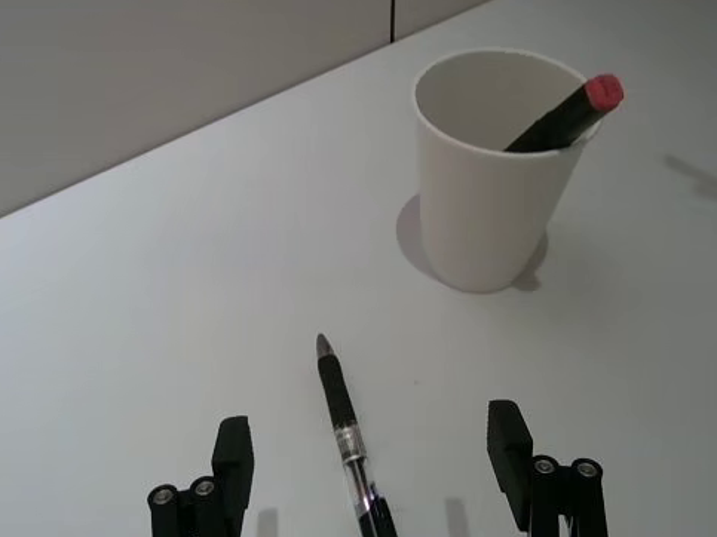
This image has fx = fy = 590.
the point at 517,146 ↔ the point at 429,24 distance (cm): 32.9
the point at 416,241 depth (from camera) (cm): 36.0
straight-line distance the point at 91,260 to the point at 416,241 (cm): 19.7
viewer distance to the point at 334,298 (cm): 33.1
